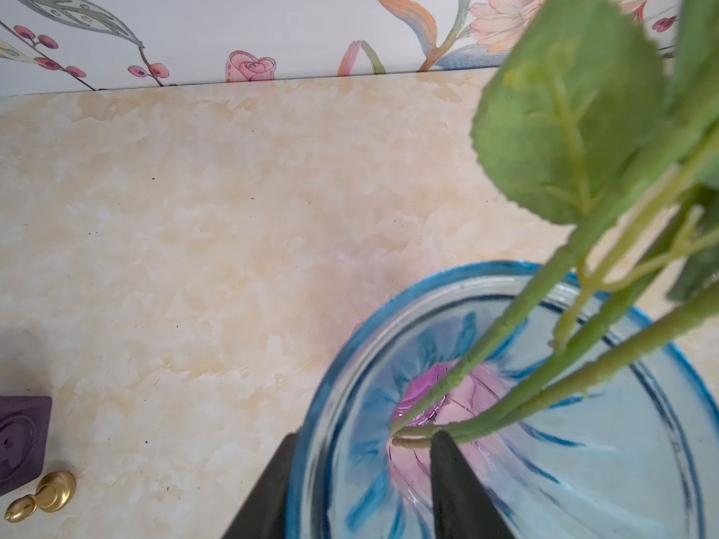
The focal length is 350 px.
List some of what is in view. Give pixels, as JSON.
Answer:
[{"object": "blue-and-purple vase", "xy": [606, 482]}]

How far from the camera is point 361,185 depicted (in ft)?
1.021

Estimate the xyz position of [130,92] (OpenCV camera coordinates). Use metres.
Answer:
(-0.210, -0.153, 0.324)

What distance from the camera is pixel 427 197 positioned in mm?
309

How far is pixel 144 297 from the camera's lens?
0.299 metres

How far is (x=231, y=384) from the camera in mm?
288

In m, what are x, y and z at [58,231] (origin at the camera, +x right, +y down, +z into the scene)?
(-0.256, -0.031, 0.308)

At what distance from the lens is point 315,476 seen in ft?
0.249

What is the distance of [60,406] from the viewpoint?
11.32 inches

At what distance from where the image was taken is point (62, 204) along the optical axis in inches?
12.27

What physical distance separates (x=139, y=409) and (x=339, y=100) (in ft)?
0.967

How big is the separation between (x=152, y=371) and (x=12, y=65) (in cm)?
26.3

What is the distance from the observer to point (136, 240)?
1.004 feet

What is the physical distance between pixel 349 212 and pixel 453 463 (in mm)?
245

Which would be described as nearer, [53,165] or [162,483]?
[162,483]

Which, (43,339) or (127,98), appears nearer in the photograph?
(43,339)

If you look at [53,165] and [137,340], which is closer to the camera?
[137,340]

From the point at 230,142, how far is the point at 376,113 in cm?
13.4
